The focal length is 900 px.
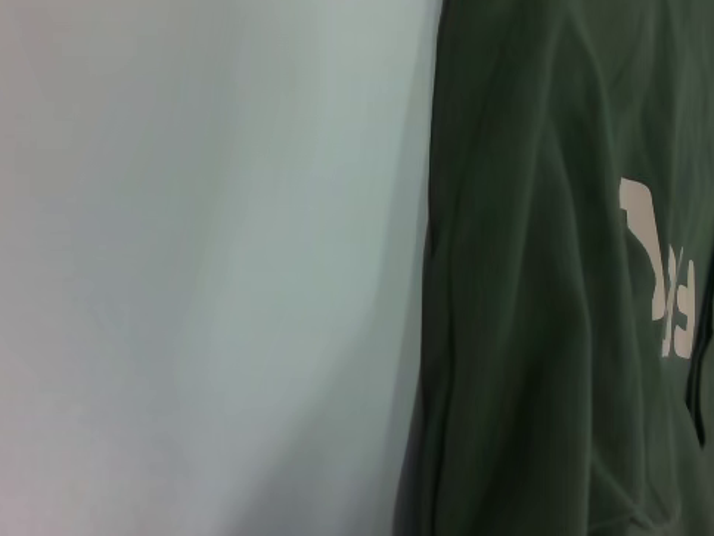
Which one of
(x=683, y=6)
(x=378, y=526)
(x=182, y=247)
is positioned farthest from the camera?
(x=683, y=6)

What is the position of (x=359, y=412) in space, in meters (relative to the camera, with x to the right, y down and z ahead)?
(0.000, 0.029, 0.177)

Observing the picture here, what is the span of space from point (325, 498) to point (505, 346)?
0.060 m

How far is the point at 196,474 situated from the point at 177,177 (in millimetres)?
45

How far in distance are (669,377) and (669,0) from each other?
150 mm

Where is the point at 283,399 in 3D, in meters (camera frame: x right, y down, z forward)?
(-0.013, 0.023, 0.156)

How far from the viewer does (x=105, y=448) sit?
122 mm

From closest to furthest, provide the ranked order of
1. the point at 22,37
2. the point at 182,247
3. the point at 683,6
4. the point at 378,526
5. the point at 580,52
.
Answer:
the point at 22,37 < the point at 182,247 < the point at 378,526 < the point at 580,52 < the point at 683,6

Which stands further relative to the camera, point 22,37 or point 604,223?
point 604,223

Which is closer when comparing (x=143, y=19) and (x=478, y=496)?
(x=143, y=19)

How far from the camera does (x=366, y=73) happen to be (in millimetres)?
180

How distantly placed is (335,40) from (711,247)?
1.059 feet

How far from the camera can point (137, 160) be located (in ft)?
0.416

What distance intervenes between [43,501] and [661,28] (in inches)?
12.37

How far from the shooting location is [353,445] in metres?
0.175

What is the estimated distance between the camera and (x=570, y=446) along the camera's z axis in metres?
0.197

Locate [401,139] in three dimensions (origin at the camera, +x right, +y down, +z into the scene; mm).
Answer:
(10, -27, 192)

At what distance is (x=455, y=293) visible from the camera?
0.202 m

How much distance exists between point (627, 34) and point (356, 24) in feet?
0.543

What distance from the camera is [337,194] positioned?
0.171 m

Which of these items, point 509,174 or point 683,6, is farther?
point 683,6

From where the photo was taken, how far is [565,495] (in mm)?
192

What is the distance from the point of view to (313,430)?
0.164 meters
